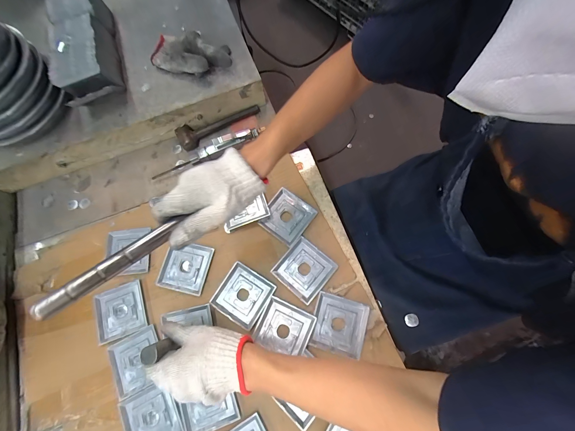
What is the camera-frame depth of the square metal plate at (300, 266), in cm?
46.7
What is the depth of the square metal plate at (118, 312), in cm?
47.1
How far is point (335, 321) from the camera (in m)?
0.432
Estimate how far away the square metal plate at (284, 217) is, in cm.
49.7
